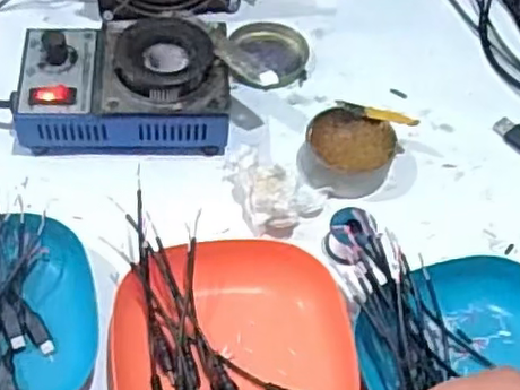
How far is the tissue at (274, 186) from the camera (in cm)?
51.1
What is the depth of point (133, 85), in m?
0.51
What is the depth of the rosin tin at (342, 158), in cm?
53.0
